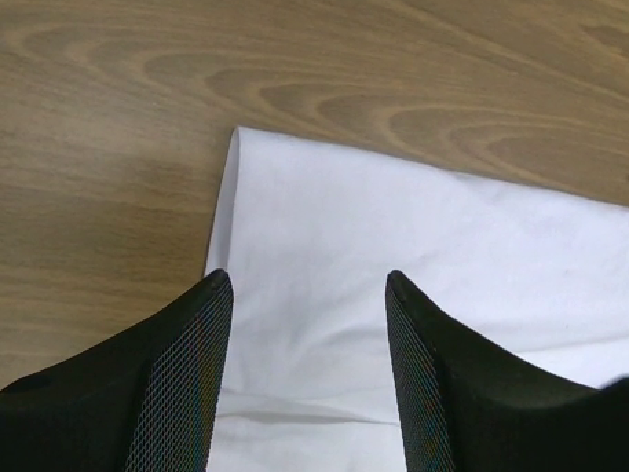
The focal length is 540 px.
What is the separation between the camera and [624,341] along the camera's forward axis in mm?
302

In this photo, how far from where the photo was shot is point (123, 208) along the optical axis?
0.226 m

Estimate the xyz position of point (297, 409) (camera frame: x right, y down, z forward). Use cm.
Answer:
(-0.7, 8.0, 25.3)

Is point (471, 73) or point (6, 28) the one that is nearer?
point (6, 28)

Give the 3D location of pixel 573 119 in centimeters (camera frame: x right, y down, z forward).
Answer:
(14.2, -6.4, 28.7)

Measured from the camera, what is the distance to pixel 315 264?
0.813 ft

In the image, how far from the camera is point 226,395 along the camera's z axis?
0.242 m

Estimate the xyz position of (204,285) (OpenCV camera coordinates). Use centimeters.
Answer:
(-2.6, 1.2, 13.1)

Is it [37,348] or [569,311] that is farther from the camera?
[569,311]

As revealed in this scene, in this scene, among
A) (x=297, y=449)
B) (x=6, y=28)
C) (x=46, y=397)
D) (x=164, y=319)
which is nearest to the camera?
(x=46, y=397)

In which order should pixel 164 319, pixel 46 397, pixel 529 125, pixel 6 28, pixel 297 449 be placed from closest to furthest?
pixel 46 397
pixel 164 319
pixel 6 28
pixel 297 449
pixel 529 125

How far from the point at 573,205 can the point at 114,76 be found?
0.233m

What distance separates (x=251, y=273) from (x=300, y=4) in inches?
4.82

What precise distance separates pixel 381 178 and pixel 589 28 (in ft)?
0.500

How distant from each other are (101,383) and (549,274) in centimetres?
26.0

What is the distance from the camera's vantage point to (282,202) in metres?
0.237

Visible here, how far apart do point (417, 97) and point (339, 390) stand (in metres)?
0.146

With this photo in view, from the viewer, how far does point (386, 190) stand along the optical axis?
0.250 m

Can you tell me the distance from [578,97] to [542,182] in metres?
0.052

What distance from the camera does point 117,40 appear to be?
219 mm

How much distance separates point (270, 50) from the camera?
9.32 inches

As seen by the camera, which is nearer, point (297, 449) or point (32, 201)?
point (32, 201)

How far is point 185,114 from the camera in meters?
0.229
